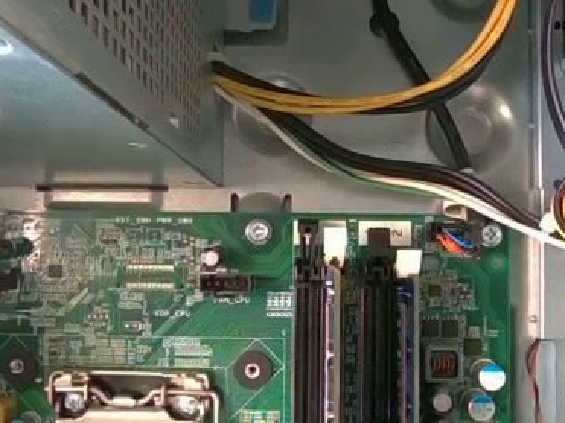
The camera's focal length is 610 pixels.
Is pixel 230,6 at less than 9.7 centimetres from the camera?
no
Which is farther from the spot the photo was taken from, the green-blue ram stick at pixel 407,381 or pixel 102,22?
the green-blue ram stick at pixel 407,381
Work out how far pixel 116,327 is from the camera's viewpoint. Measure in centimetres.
19.0 centimetres
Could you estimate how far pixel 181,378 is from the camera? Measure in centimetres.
18.7 centimetres
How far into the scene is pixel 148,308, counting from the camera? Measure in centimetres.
19.1 centimetres
